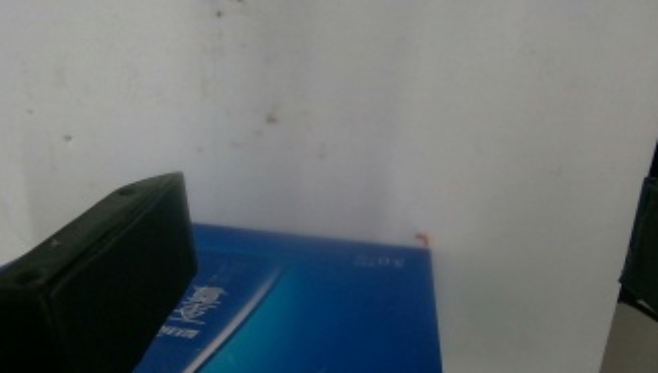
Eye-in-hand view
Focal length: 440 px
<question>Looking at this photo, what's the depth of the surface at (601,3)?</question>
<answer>25.4 cm</answer>
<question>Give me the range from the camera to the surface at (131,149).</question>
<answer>33.4 cm</answer>
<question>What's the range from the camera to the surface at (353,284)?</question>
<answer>26.6 cm</answer>
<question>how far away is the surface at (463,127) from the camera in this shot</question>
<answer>29.0 cm</answer>
